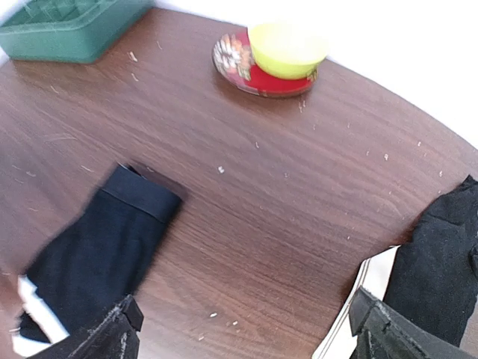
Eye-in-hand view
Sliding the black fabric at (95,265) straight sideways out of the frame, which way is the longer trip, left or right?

right

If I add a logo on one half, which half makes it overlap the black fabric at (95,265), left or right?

left

